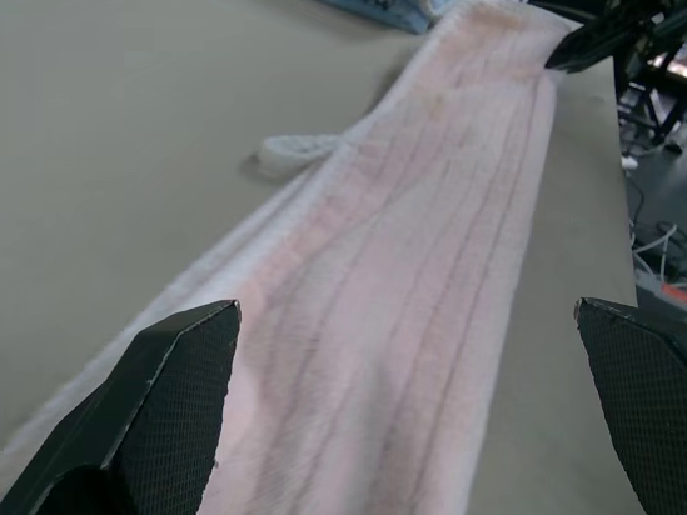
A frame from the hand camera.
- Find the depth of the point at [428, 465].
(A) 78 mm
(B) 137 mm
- (B) 137 mm
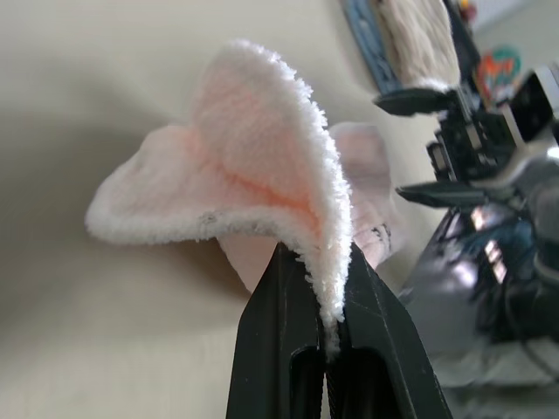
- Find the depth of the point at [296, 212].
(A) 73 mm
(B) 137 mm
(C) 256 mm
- (A) 73 mm
